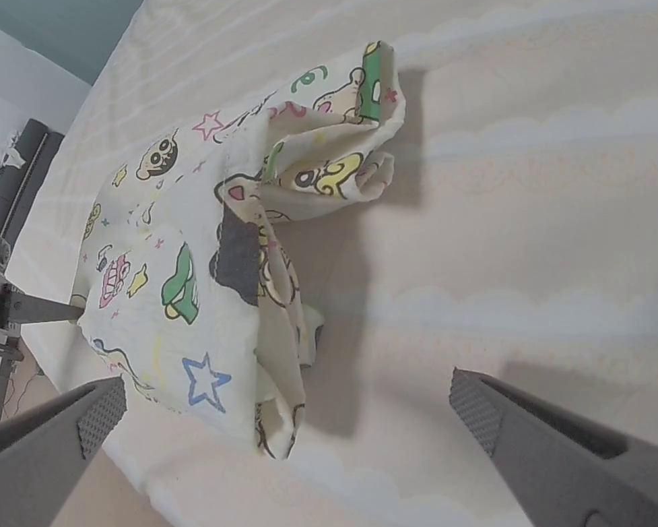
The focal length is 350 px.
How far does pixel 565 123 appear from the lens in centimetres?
12.6

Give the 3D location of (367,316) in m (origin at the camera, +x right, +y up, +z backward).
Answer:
(0.017, -0.023, -0.156)

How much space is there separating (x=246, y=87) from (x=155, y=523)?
34.9 cm

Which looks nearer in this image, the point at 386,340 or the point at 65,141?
the point at 386,340

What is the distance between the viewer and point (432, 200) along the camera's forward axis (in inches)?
6.07

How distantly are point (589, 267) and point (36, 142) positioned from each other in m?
2.77

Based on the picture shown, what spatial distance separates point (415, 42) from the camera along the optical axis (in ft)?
0.61

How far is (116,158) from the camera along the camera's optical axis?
0.44 metres

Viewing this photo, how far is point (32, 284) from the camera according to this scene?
1.742ft

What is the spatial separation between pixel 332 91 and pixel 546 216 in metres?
0.12

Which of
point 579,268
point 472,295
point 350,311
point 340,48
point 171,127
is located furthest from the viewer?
point 171,127

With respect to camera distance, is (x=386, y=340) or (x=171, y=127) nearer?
(x=386, y=340)

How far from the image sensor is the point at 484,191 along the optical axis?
0.463ft

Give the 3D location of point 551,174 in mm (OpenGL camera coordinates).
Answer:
(90, 32, -126)

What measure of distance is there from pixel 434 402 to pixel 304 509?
77mm

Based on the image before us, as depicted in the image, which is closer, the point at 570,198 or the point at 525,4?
the point at 570,198

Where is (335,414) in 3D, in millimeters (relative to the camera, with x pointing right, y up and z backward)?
(4, -66, -150)

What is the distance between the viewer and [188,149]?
23.9cm

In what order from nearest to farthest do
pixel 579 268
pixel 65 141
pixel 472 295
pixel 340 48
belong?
pixel 579 268
pixel 472 295
pixel 340 48
pixel 65 141

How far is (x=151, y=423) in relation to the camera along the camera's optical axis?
21.6 cm

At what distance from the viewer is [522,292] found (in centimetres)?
12.3

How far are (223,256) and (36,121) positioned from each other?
8.906ft

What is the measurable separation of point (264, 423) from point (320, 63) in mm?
233
